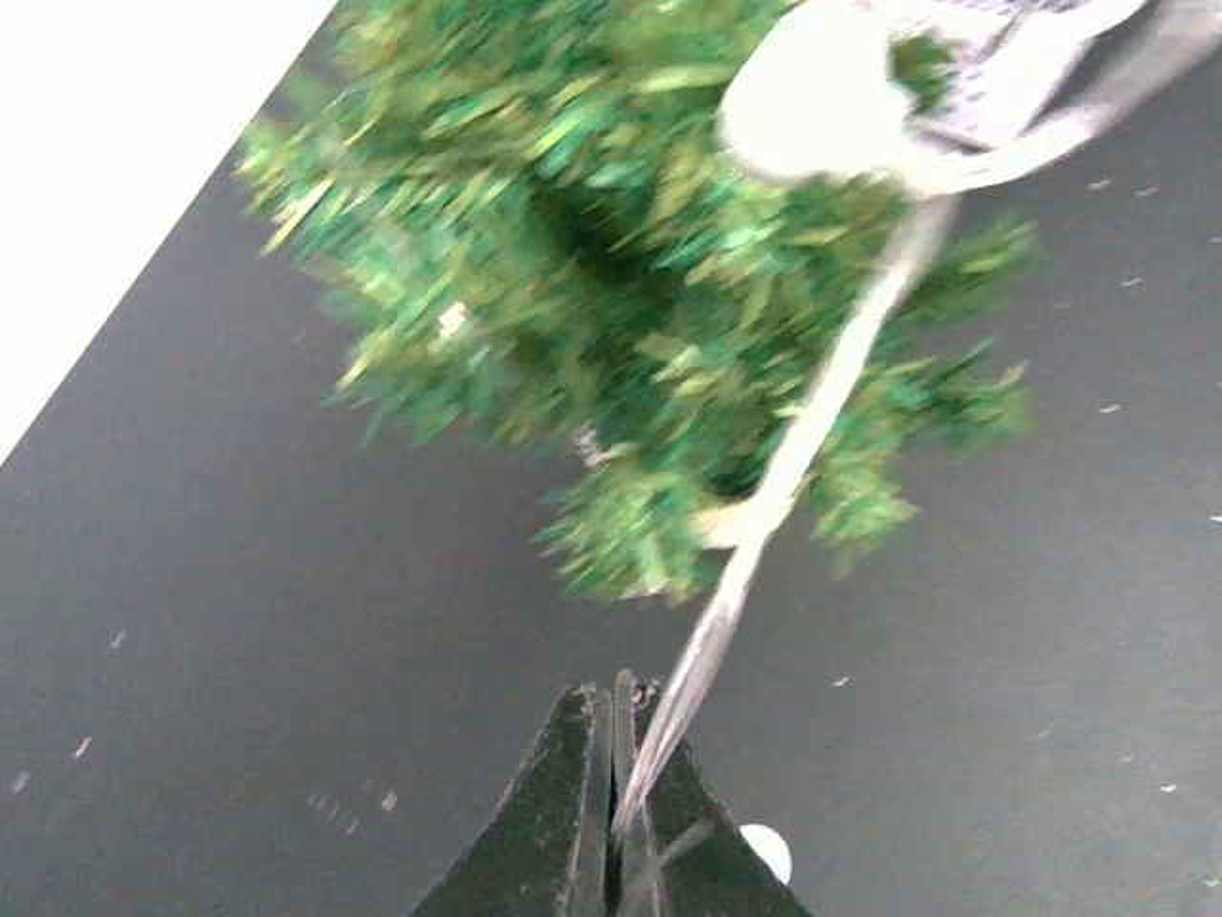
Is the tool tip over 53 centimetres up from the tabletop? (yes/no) No
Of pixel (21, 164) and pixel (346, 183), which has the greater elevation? Pixel (346, 183)
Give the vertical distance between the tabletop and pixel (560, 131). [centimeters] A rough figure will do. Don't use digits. Twenty-four centimetres
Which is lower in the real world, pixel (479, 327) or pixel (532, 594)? Pixel (532, 594)
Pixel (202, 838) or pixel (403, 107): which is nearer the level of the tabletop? Pixel (202, 838)
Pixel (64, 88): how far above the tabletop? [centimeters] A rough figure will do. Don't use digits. Eleven centimetres
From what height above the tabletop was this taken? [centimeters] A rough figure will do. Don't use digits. Thirty-four centimetres
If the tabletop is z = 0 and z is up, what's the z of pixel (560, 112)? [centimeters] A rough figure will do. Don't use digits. Twenty-four centimetres
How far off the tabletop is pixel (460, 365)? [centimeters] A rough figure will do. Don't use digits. Twenty-one centimetres
